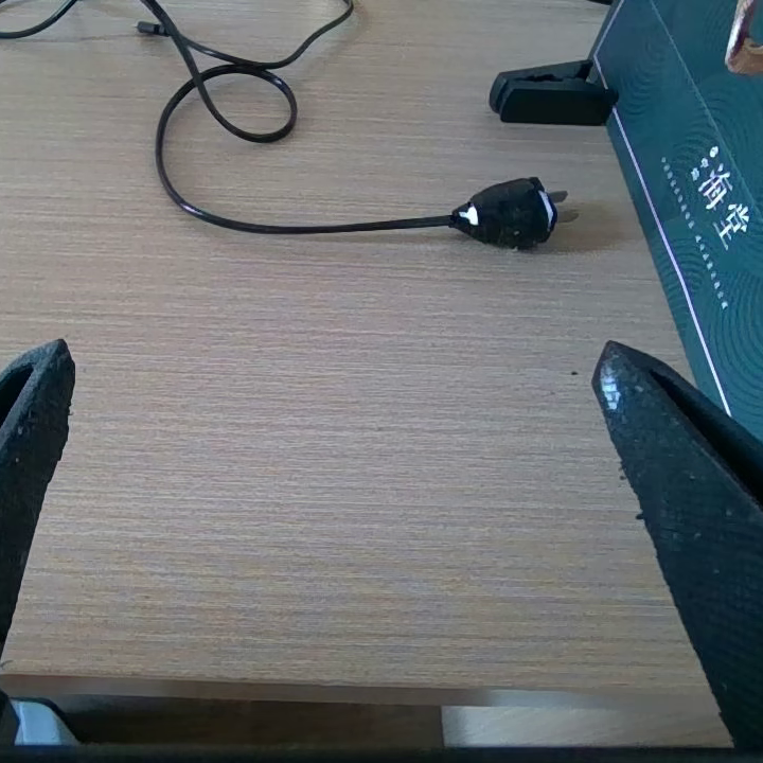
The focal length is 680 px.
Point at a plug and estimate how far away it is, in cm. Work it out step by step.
Location: (507, 215)
Edges: (498, 185), (527, 248)
Size in the image = √((527 − 498)² + (248 − 185)²) = 69 px
Physical size ≈ 3.6 cm
Depth = focal length × physical size / size in the image = 680 × 3.6 / 69 = 35.5 cm
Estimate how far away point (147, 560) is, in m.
0.265
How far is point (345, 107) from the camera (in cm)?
40.4
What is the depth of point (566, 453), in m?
0.297
